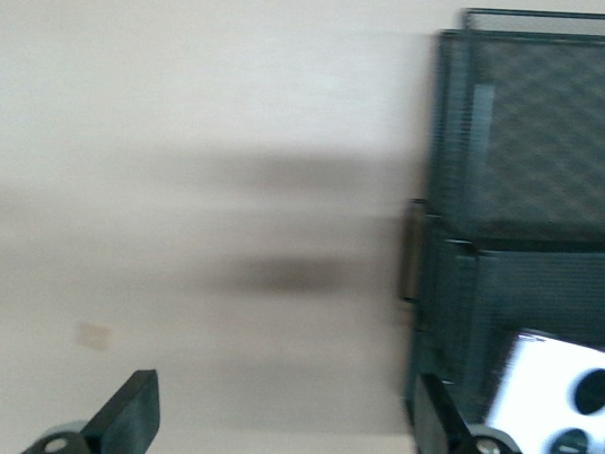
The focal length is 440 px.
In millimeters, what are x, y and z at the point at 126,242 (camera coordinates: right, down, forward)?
(-152, 13, 386)

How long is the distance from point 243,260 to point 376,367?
159mm

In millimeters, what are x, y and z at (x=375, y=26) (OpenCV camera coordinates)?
(58, -159, 340)

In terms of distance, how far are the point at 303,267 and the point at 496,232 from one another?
170mm

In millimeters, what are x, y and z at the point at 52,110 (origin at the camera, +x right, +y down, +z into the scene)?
(-205, -96, 363)

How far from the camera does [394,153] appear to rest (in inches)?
14.24

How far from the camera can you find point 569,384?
24.6 cm

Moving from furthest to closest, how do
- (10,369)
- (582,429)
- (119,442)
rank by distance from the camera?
(10,369) > (582,429) > (119,442)

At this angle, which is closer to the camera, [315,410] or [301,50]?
[301,50]

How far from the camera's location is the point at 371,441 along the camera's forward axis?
42.4 cm

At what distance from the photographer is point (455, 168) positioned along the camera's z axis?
0.895 ft

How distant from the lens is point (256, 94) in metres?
0.35

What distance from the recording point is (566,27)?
33.4cm

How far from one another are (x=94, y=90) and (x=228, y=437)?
33.8cm

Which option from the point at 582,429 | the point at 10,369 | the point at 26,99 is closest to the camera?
the point at 582,429

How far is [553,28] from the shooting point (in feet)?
1.10

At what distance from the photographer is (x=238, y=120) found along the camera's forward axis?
14.17 inches

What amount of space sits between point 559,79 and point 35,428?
56.9 centimetres

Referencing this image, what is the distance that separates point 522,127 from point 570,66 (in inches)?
2.35

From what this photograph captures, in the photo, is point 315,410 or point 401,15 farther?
point 315,410

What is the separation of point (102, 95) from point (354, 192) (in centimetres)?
22.2

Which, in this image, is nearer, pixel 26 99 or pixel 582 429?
pixel 582 429

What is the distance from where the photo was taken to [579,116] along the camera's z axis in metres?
0.35
